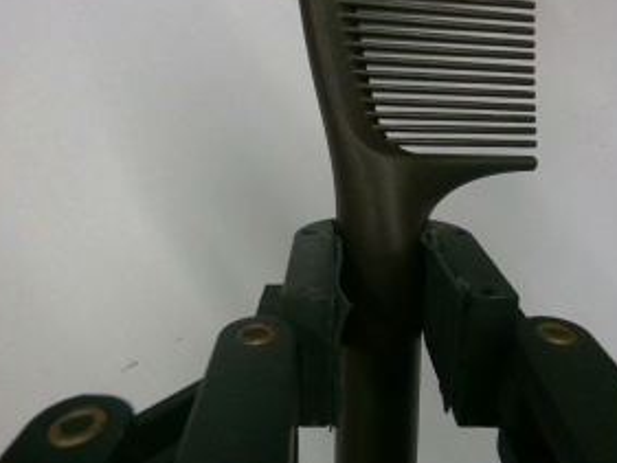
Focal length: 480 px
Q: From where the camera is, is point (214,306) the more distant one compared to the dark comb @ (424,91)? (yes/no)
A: yes
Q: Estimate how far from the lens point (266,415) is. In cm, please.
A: 5.4 cm
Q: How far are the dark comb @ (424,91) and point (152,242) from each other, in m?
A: 0.135 m
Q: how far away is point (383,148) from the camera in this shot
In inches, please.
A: 3.2 in
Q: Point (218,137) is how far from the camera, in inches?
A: 7.8 in
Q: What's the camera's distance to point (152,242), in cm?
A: 18.7 cm
